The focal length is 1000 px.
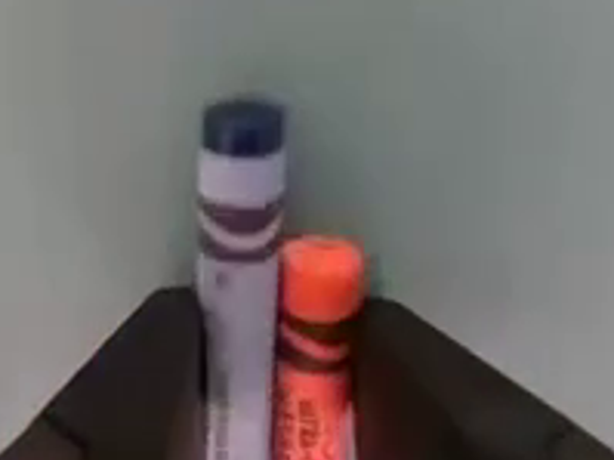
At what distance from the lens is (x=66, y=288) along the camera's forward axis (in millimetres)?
116

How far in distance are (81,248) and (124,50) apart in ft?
0.080

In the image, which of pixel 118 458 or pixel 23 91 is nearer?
pixel 118 458

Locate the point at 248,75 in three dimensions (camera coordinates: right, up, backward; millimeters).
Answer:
(-6, 16, -106)

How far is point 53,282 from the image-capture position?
0.379ft

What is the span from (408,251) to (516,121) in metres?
0.019

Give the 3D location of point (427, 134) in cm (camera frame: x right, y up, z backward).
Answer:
(1.3, 1.0, -10.9)

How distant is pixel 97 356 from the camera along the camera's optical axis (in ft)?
0.282

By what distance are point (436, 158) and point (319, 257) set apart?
1.8cm

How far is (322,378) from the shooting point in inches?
4.20

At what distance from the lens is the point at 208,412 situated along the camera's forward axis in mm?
108

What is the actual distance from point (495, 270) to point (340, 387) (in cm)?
2.3

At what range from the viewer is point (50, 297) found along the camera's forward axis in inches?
4.58

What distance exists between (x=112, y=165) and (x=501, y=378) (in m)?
0.048

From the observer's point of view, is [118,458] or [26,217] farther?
[26,217]

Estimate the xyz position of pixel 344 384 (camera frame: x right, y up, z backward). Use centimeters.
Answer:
(0.3, -1.6, -10.8)

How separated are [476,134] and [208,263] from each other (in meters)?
0.032

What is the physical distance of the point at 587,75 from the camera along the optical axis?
107mm

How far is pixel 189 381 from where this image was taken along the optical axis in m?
0.091

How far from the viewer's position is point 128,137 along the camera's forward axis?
108 millimetres

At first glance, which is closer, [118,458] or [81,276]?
[118,458]
